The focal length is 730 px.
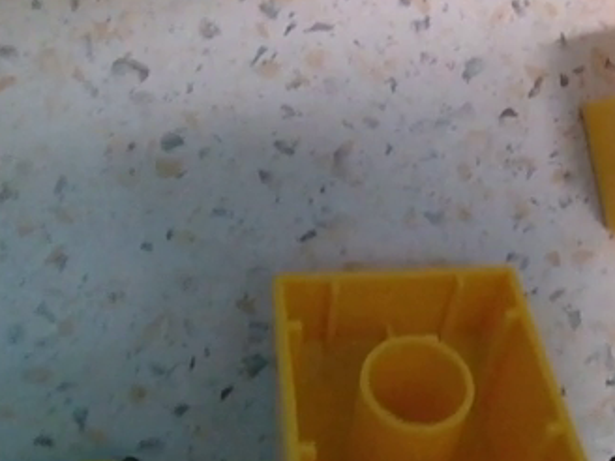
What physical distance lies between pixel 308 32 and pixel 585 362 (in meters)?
0.062

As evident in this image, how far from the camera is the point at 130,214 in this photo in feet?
0.320

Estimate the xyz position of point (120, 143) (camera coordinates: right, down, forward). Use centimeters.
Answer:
(-2.4, -1.1, 9.7)

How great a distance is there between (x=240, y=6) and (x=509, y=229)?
48 millimetres

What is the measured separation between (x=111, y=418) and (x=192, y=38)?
2.02 inches

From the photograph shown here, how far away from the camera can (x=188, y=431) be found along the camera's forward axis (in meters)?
0.099

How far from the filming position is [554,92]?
0.103 m

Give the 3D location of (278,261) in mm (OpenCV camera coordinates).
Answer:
(-4, 4, 100)

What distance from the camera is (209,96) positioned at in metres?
0.098

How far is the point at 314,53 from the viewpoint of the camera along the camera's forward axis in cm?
9.9

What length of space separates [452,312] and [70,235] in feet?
0.166

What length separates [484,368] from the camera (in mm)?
94

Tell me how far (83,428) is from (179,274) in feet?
0.078

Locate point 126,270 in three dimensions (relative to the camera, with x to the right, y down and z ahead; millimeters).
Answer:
(-24, 5, 98)

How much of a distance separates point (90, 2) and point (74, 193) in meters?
0.025

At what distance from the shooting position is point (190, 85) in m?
0.098

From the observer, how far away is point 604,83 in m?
0.103

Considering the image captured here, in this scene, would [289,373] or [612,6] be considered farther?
[612,6]

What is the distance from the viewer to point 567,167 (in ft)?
0.339
